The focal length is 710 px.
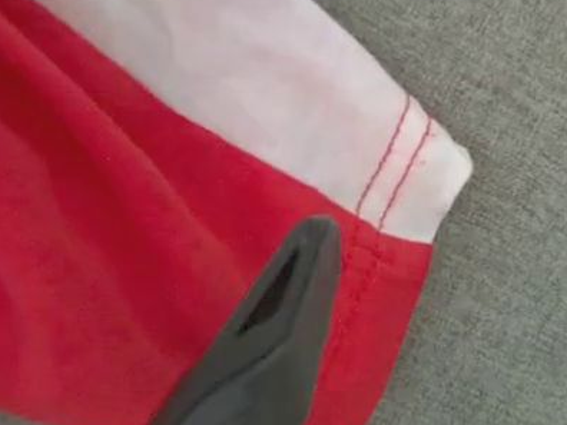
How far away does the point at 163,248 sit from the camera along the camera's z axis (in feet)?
0.46

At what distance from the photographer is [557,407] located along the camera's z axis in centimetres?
14.2

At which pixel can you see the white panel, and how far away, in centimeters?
[206,52], 14.0 centimeters

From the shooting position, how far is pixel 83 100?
13.8cm

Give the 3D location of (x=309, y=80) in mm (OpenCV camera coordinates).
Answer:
(5, -25, 138)

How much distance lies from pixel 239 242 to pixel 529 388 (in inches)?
2.59

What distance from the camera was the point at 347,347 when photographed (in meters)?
0.14

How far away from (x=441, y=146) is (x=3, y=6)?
0.08 m

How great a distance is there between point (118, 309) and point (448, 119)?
0.235ft

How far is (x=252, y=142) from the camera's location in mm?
143

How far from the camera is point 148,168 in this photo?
140 mm

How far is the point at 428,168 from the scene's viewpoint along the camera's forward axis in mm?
138

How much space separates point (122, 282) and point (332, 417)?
0.05 meters

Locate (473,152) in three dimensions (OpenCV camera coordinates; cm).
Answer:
(3.8, -1.2, 14.1)

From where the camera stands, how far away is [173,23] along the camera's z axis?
140 mm
